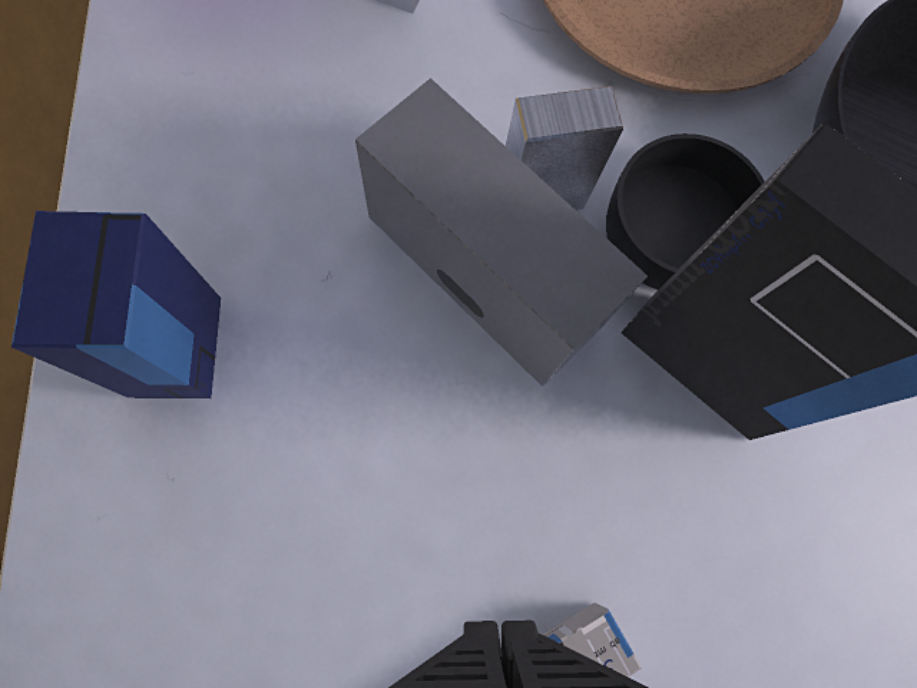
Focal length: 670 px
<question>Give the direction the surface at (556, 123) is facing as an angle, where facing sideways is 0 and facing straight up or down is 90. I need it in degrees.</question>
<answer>~90 deg</answer>
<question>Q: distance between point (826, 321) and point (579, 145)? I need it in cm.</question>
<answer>~10 cm</answer>
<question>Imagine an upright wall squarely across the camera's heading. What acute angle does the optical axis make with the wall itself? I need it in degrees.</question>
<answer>~15 deg</answer>
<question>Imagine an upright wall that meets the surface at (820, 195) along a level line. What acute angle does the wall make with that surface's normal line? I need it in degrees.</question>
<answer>~0 deg</answer>
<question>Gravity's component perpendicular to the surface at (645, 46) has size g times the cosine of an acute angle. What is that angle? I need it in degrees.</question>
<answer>~0 deg</answer>
